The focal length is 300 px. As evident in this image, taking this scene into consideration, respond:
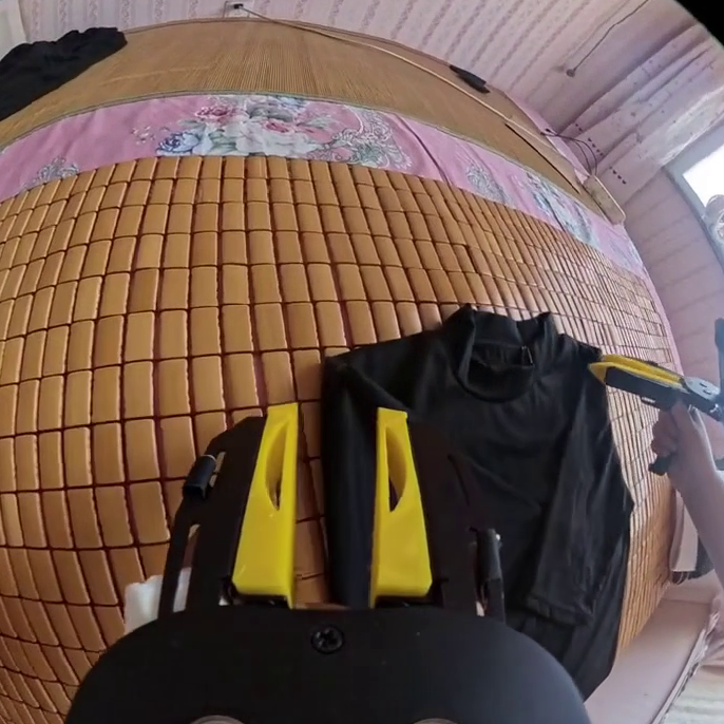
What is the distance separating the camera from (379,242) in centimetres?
30.3

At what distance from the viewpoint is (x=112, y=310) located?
182 mm

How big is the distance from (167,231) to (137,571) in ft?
0.911

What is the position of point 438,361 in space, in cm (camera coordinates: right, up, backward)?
(6.8, 0.1, -25.9)

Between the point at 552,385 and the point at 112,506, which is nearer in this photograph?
the point at 112,506

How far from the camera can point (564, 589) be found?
237 millimetres

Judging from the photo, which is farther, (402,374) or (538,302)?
(538,302)

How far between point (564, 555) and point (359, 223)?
442mm

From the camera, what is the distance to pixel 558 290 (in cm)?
42.7

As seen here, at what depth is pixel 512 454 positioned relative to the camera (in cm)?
26.9

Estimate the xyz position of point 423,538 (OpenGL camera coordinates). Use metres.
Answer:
(0.017, -0.044, -0.066)

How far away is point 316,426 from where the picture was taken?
0.695 feet

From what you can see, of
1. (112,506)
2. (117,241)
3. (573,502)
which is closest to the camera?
(112,506)

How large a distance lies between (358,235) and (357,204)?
5.3 centimetres

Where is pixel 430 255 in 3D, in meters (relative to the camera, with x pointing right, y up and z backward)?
(0.077, 0.120, -0.324)

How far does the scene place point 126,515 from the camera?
0.452 feet

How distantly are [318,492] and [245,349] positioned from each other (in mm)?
119

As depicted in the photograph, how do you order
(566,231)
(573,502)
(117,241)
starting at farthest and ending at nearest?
1. (566,231)
2. (573,502)
3. (117,241)

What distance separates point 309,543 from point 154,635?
165mm

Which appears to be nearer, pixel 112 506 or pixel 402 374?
pixel 112 506

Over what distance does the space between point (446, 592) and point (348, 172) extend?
1.334 feet

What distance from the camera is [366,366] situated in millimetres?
239

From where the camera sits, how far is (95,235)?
195mm
